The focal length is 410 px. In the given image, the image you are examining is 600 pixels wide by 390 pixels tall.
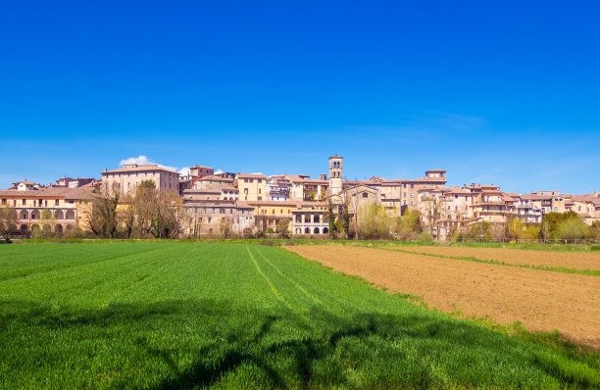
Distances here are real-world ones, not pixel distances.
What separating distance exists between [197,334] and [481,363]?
5922 millimetres

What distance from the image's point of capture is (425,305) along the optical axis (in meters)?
16.5

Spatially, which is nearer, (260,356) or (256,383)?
(256,383)

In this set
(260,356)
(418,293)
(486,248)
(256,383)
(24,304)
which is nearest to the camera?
(256,383)

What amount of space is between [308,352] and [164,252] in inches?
1633

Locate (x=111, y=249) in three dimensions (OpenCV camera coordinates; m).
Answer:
(-23.31, 6.72, 50.50)

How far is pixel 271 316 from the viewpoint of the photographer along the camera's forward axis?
1176 cm

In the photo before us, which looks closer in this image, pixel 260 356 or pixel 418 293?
pixel 260 356

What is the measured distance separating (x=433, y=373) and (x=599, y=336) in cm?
740

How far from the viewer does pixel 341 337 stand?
945cm

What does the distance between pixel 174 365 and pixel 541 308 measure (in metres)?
14.3

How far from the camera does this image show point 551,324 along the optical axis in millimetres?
12906

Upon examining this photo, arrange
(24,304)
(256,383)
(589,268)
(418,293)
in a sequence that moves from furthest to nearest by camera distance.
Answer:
1. (589,268)
2. (418,293)
3. (24,304)
4. (256,383)

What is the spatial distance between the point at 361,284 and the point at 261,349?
1461 cm

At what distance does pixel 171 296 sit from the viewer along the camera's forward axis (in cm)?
1538

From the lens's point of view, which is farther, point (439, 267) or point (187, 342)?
point (439, 267)

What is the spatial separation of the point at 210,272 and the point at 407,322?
15983mm

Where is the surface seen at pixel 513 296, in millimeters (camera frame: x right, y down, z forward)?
(9672, 4602, 18547)

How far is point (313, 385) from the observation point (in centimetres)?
673

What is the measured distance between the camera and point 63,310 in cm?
1194

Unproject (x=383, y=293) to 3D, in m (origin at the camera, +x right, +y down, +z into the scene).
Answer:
(3.89, 4.57, 18.97)

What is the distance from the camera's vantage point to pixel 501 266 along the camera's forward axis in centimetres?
3838

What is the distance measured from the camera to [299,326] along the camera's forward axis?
1058 cm
